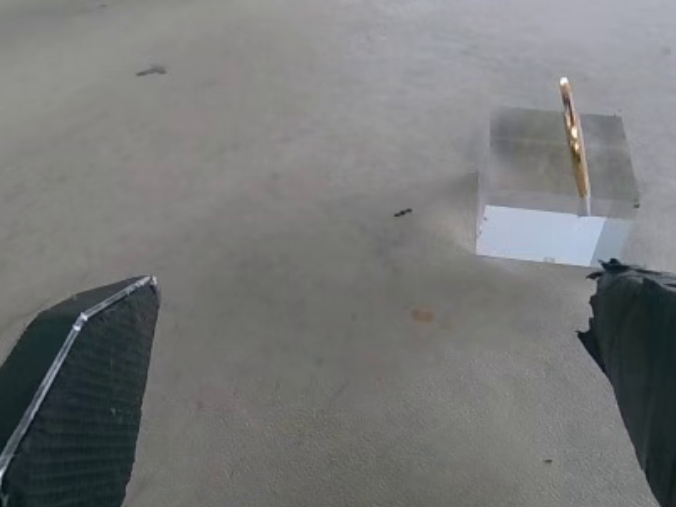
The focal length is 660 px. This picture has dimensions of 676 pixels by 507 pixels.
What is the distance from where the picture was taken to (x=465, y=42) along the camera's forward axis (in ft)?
0.71

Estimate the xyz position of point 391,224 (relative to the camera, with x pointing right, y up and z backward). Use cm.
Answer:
(1.3, 0.7, -15.9)

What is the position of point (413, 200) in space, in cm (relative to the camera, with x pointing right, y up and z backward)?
(1.9, 1.3, -16.5)

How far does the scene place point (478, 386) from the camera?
0.13m

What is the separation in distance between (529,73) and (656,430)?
145mm

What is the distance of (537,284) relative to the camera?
14.7 centimetres

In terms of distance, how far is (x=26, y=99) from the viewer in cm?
19.5

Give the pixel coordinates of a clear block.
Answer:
(554, 188)

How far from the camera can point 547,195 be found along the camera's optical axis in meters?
0.14

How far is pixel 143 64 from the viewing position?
8.20 inches

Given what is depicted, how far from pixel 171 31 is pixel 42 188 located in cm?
8.4

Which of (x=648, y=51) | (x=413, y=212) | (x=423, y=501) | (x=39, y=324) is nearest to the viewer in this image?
(x=39, y=324)

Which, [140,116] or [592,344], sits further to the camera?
[140,116]

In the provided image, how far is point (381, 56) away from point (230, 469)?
0.459 feet

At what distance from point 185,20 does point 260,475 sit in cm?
17.1

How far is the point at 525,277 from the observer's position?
14.8 centimetres

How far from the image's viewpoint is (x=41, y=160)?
175 millimetres

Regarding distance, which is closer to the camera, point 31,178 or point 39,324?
point 39,324
